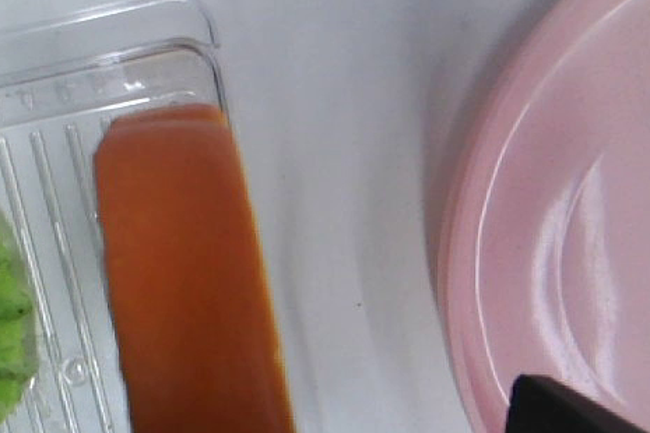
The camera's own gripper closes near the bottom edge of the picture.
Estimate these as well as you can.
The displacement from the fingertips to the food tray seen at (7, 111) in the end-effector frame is 0.065 m to the left, 0.036 m up and 0.112 m forward.
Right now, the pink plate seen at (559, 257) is 0.136 m from the gripper tips.
